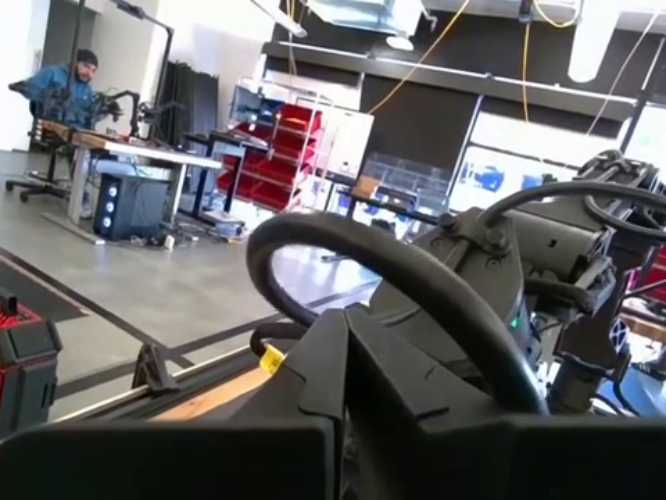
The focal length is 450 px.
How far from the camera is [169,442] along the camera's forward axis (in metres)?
0.034

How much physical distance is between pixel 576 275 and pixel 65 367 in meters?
1.976

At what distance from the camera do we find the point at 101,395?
5.431 feet

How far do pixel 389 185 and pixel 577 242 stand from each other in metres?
4.276

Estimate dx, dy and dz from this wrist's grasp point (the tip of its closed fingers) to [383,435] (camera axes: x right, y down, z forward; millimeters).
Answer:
(4, 10, -36)

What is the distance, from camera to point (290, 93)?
4613 millimetres

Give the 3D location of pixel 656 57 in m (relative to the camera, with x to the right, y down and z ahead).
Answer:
(2.629, -1.563, 3.788)

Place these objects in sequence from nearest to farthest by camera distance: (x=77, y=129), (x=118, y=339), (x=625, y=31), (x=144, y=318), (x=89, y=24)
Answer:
(x=118, y=339) → (x=144, y=318) → (x=77, y=129) → (x=625, y=31) → (x=89, y=24)

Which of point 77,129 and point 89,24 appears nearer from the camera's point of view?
point 77,129

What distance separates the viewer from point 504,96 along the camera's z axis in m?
4.176

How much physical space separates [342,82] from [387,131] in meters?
0.741

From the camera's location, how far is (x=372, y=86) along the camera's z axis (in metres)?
4.585

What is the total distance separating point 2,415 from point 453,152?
399.7 centimetres

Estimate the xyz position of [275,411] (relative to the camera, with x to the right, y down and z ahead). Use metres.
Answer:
(-0.008, 0.022, 0.060)

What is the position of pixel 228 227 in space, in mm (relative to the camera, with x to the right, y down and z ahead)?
(-1129, -245, 4782)

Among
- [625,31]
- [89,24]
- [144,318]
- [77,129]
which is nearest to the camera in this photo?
[144,318]

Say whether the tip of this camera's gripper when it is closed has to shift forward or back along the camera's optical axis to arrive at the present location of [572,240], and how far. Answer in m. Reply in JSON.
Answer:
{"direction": "forward", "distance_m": 0.170}

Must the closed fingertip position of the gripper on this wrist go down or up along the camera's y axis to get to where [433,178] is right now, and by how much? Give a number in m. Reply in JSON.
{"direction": "up", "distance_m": 0.703}

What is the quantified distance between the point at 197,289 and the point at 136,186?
3.566 ft

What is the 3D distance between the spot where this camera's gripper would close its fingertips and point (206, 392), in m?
0.397

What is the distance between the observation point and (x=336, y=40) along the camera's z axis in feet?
15.425

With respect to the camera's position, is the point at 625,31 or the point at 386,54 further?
the point at 386,54

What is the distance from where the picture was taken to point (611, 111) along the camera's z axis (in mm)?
3927

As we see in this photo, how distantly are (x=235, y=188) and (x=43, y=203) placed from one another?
5.888 feet

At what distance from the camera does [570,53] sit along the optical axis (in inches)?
157.99

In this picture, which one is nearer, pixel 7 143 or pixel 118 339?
pixel 118 339

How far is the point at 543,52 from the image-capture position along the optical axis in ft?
13.443
